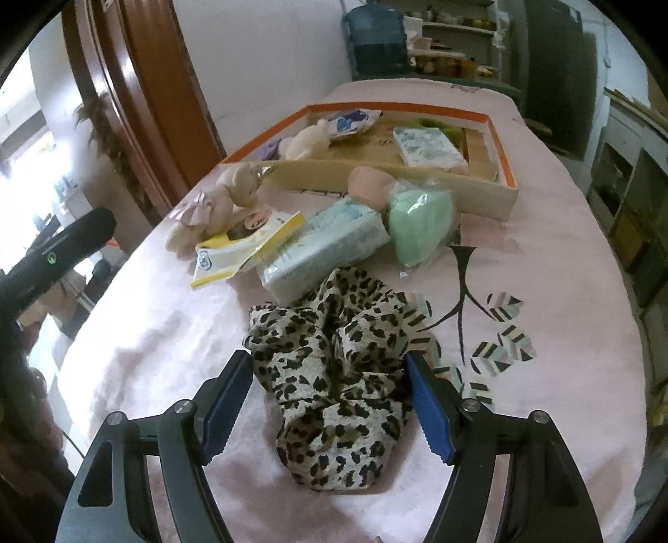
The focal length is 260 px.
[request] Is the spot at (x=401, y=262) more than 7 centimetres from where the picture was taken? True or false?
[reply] true
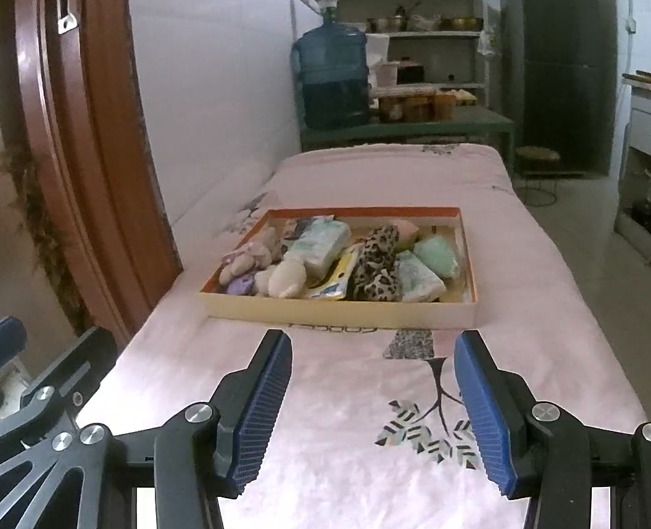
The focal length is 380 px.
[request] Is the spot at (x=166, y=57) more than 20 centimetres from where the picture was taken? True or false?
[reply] true
